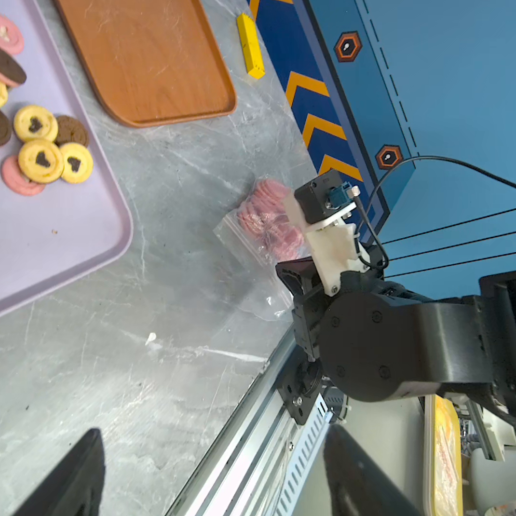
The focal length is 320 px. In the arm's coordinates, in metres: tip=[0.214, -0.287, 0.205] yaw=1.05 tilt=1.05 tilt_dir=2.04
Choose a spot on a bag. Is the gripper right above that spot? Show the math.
Bag: at (258, 227)
Spot straight below the gripper: (29, 409)
Gap right in the image ≈ 0.207 m
Gap up in the image ≈ 0.181 m
Image right, in the arm's axes = (cos(yaw), sin(yaw)) = (cos(1.05), sin(1.05)) = (0.498, 0.867)
Image up, in the arm's axes = (-sin(yaw), cos(yaw)) = (-0.867, 0.498)
Move = gap right · image right + gap up · image up = 0.207 · (0.498, 0.867) + 0.181 · (-0.867, 0.498) = (-0.054, 0.270) m
Target = tip + move = (0.214, -0.287) + (-0.054, 0.270) = (0.160, -0.017) m
Length of the move = √((-0.054)² + 0.270²) = 0.275 m
Lined up (within 0.02 m)? 0.275 ≥ 0.02, so no
